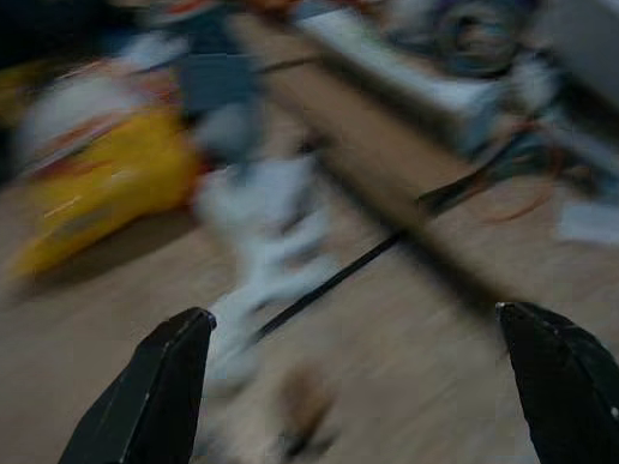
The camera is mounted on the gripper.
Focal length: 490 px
Prompt: Estimate the camera's range to the spot at (595,228). (in cm)
Response: 23.2 cm

Prompt: Which is farther out, the spot at (425,89) or the white paper at (262,227)?
Response: the spot at (425,89)

Prompt: Distance of the spot at (425,112) from the lens? (in cm)
Response: 28.1 cm

Prompt: Tell me the distance from the viewpoint to the spot at (313,343). (in cm)
Response: 18.6 cm

Prompt: What's the range from the camera to the spot at (575,240)? (in cm)
Response: 22.7 cm

Prompt: How much is the distance from the spot at (154,143) to the white paper at (262,227)? (in cm)
Response: 6.2 cm

